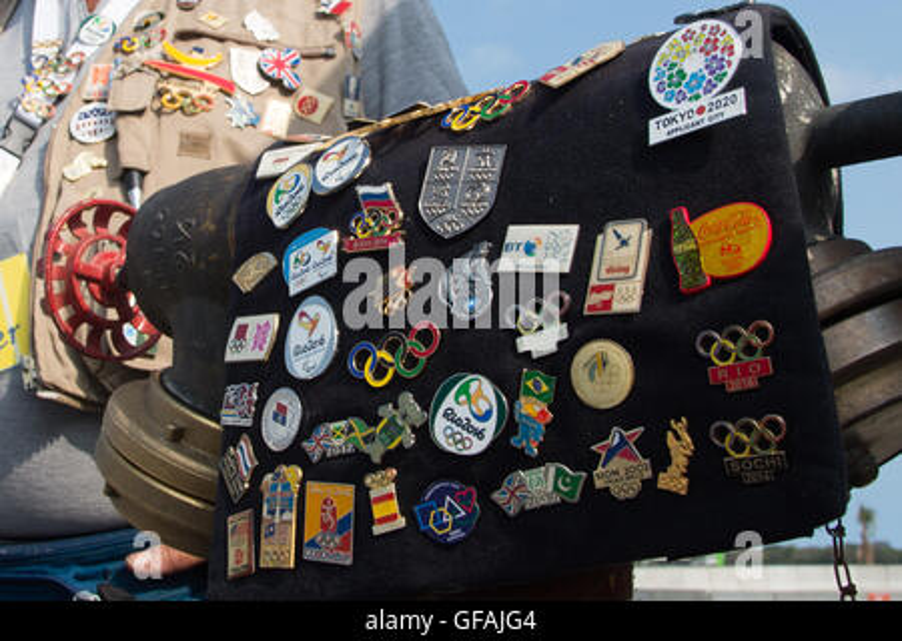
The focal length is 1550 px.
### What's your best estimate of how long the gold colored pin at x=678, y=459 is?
Along its longest axis, the gold colored pin at x=678, y=459 measures 2.0 cm.

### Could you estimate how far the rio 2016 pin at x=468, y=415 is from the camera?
The rio 2016 pin at x=468, y=415 is at a depth of 46.6 cm.

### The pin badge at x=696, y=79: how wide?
The estimated width of the pin badge at x=696, y=79 is 2.8 cm.

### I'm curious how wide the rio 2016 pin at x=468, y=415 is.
For the rio 2016 pin at x=468, y=415, the width is 2.5 cm.

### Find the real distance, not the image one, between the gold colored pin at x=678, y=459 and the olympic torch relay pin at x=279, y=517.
The olympic torch relay pin at x=279, y=517 lies at a distance from the gold colored pin at x=678, y=459 of about 14.3 cm.

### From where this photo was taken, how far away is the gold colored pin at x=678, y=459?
From the viewpoint of this photo, the gold colored pin at x=678, y=459 is 42.5 cm away.

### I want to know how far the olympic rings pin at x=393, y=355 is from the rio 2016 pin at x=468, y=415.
Taking depth into account, the olympic rings pin at x=393, y=355 and the rio 2016 pin at x=468, y=415 are 3.8 cm apart.

